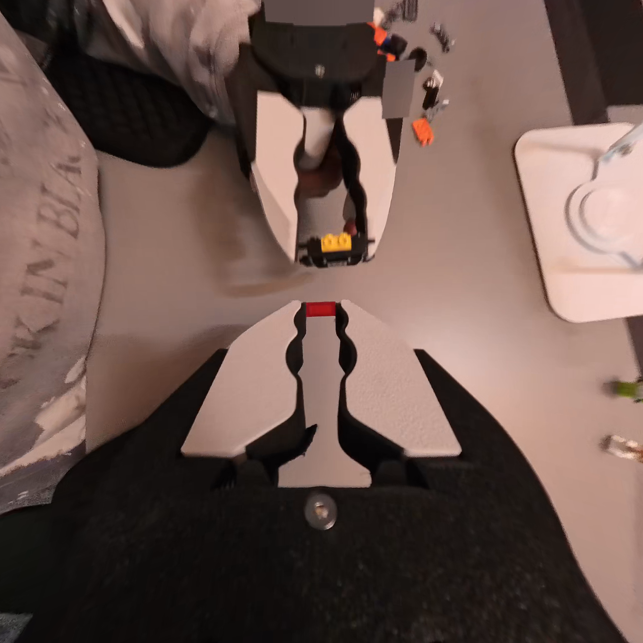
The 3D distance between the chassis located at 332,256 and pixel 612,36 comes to 53 cm.
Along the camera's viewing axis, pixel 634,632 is 26 cm out.
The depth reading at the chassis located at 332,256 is 15 cm.
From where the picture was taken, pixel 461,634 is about 4 cm away.
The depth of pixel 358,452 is 7 cm.
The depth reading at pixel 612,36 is 34 cm.
